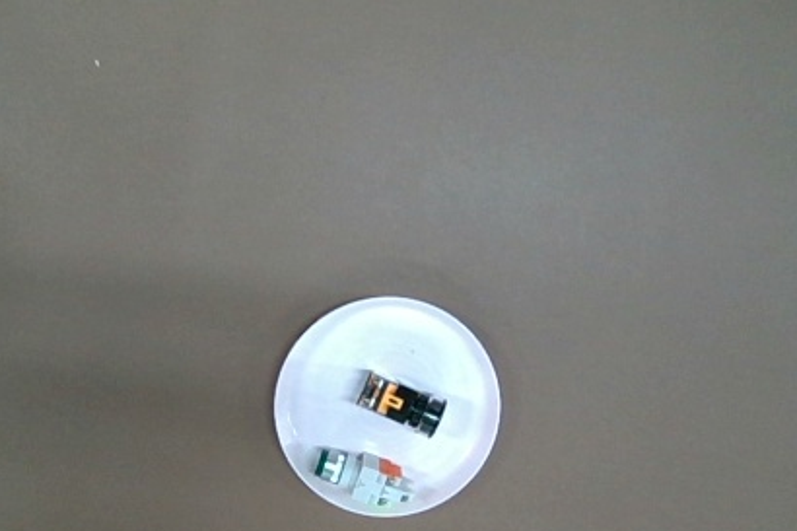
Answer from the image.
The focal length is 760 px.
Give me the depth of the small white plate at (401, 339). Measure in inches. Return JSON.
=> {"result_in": 24.4}
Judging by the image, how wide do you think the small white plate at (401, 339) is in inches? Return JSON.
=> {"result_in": 7.3}
